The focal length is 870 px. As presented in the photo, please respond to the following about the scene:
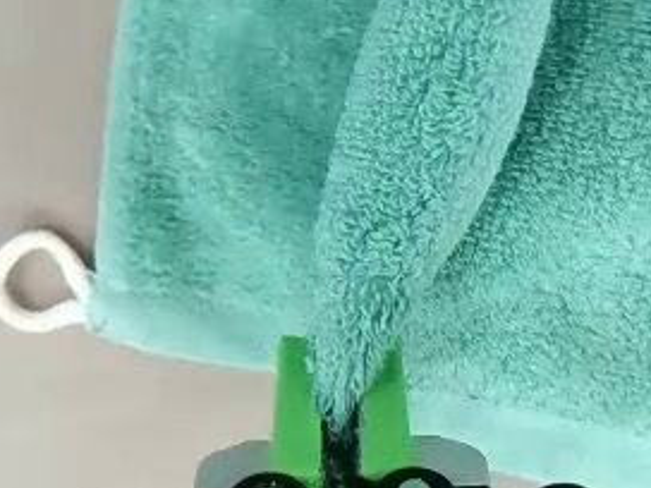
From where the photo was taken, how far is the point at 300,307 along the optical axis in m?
0.21

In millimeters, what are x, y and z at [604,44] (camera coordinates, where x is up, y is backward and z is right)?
(41, -171, 58)

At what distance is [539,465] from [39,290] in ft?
0.46

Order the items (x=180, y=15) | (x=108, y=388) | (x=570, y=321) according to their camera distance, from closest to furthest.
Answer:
1. (x=180, y=15)
2. (x=570, y=321)
3. (x=108, y=388)

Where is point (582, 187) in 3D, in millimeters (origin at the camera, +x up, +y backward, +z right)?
(12, -187, 57)

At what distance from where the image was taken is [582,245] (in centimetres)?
19.3

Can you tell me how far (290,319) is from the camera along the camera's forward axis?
212 millimetres

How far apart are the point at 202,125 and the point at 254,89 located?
15 millimetres

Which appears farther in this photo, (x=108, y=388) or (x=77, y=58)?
(x=108, y=388)

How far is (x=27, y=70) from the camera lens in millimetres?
190

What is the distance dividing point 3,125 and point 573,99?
0.13 meters

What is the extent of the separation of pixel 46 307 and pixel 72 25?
0.251 feet

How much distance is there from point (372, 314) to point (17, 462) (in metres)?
0.16

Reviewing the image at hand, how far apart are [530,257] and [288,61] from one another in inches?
2.78

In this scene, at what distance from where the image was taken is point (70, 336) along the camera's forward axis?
22.3cm

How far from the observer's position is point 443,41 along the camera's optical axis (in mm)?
152

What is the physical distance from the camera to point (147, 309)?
0.21m

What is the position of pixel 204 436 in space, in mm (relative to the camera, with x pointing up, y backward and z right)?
(-54, -235, -33)

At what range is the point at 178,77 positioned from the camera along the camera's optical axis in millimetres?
186

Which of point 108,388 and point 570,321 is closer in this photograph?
point 570,321

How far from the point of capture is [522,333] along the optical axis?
204 mm

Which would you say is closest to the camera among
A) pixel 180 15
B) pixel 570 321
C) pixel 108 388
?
pixel 180 15
